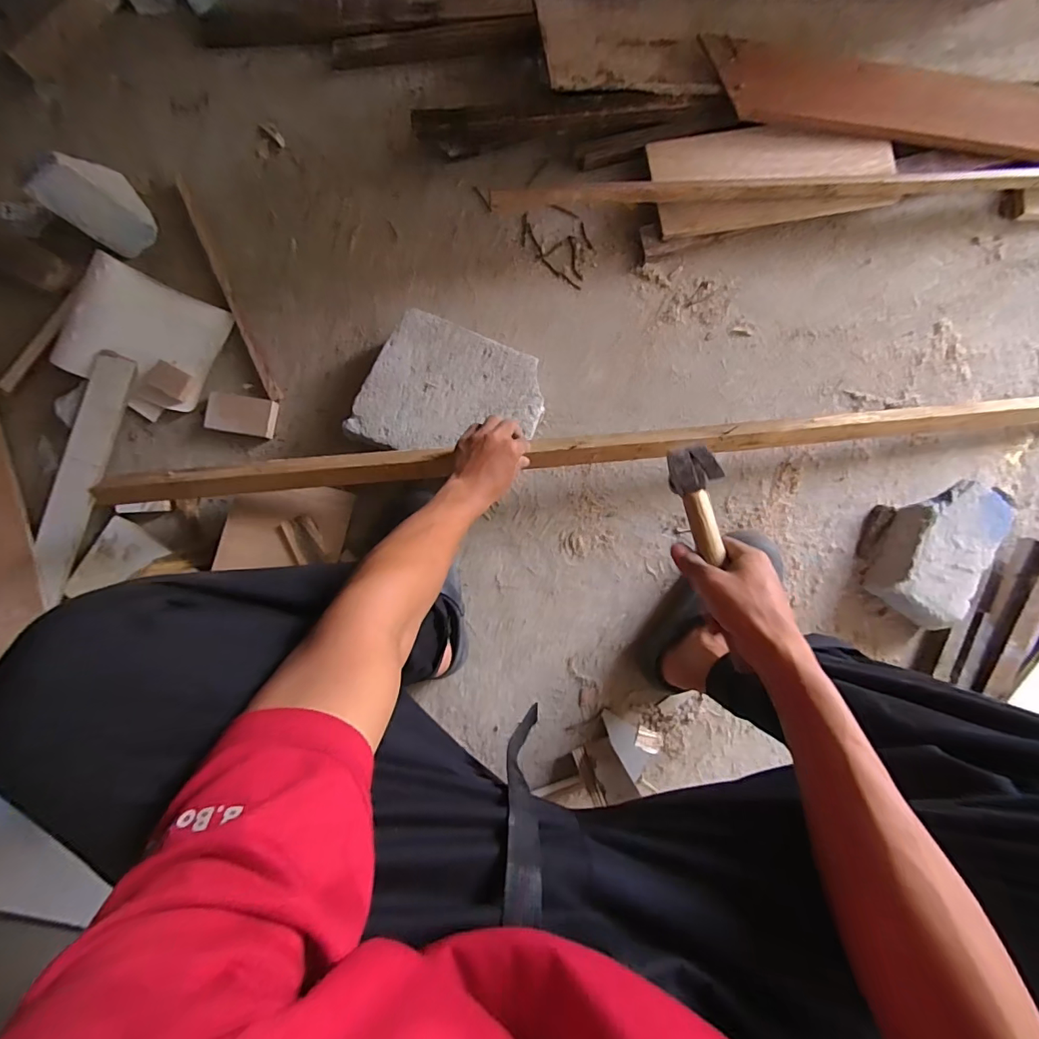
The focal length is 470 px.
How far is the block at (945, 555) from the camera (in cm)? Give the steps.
Edges: (981, 482), (911, 622)
True span ≈ 24.1 cm
Span in the image = √((981 - 911)² + (622 - 482)²) = 157 px
Distance from the camera = focal length × true span / span in the image = 470 × 24.1 / 157 = 72.1 cm
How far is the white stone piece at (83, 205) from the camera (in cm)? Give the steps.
Edges: (38, 163), (156, 241)
True span ≈ 20.2 cm
Span in the image = √((156 - 38)² + (241 - 163)²) = 141 px
Distance from the camera = focal length × true span / span in the image = 470 × 20.2 / 141 = 67.3 cm
